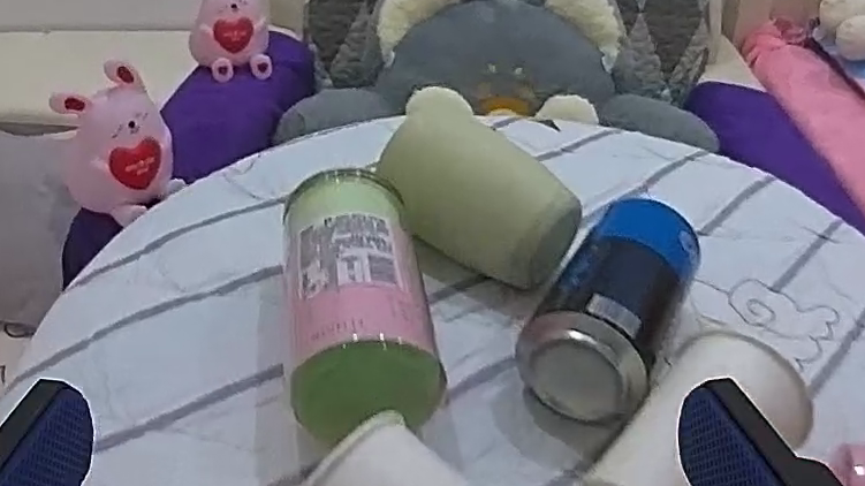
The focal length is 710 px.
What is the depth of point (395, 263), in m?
0.316
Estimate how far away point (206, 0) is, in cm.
96.5
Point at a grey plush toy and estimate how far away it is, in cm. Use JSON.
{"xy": [546, 54], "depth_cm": 99.0}
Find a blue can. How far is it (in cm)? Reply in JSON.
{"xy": [591, 340], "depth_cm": 28.6}
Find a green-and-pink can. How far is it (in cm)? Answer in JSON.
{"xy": [361, 329], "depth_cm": 27.4}
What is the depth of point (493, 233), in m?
0.375
